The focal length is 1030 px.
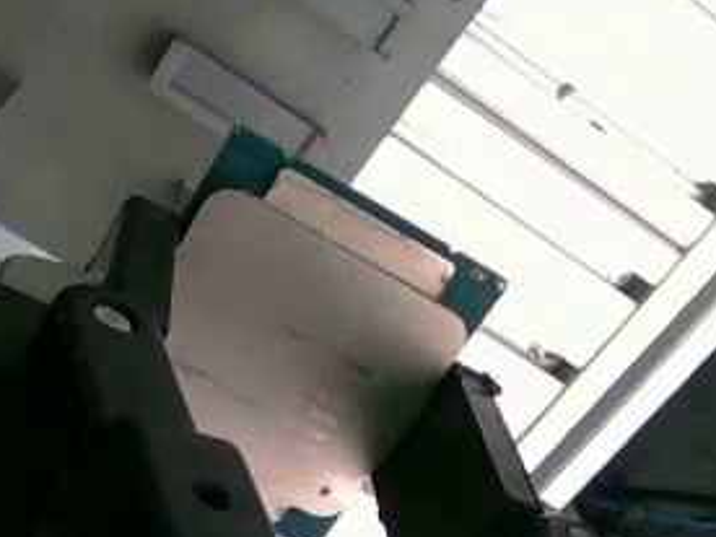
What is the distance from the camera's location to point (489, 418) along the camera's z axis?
141 millimetres

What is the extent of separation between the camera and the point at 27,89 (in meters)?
0.328

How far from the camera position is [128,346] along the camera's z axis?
0.102m

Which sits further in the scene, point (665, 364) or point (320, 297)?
point (665, 364)

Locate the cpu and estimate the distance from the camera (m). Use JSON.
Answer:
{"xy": [312, 320], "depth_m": 0.142}

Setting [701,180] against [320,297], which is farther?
[701,180]

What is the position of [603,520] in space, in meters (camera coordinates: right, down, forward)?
(0.324, 0.337, 1.387)

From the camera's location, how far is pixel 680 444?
1.397 meters

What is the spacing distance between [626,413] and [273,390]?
28.4 cm

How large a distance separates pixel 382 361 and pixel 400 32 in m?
0.200

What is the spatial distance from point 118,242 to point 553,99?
0.251 metres

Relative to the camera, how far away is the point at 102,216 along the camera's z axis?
347 millimetres

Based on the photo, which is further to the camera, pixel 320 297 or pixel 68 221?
pixel 68 221

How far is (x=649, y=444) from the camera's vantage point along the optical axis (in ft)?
4.563

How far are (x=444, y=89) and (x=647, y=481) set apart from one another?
1.170 metres

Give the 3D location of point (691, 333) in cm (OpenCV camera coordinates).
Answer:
(12.1, 2.5, 39.3)

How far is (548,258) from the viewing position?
0.379 m

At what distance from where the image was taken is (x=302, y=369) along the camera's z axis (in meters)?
0.144
